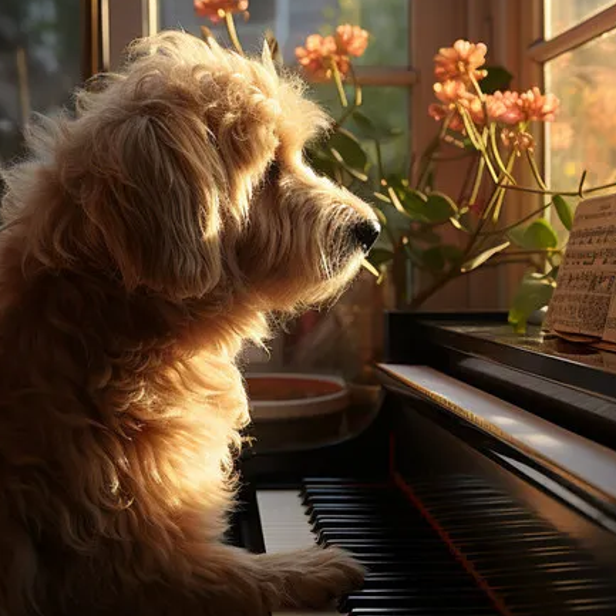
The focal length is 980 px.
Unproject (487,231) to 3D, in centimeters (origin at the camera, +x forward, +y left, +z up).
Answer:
(207, -38, 16)

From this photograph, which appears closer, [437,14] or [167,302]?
[167,302]

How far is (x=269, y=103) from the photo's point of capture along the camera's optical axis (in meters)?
1.40

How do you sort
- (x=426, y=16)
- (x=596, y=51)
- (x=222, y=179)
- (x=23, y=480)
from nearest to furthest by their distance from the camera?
(x=23, y=480), (x=222, y=179), (x=596, y=51), (x=426, y=16)

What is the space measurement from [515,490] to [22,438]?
552mm

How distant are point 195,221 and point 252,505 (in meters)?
0.65

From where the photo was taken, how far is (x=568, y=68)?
212 centimetres

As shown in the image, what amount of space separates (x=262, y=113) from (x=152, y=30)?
1205 millimetres

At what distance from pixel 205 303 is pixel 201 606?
1.26ft

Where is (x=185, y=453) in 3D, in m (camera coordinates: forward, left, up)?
(1.23, 0.15, -0.18)

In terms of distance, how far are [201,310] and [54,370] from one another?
22 centimetres

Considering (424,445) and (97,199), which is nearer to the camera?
(97,199)

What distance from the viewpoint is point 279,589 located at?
1153 mm

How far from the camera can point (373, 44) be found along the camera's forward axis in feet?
8.22

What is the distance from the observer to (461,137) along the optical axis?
2.32 metres

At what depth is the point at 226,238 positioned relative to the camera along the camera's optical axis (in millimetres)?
1348

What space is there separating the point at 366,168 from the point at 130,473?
110 cm

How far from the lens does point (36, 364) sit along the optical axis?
115 cm

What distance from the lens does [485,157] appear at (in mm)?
1816

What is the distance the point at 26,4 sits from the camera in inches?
105

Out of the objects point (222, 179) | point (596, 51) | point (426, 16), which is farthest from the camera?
point (426, 16)

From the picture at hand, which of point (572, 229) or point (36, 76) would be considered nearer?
point (572, 229)

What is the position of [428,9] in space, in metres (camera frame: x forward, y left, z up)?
(2.46, -0.30, 0.75)
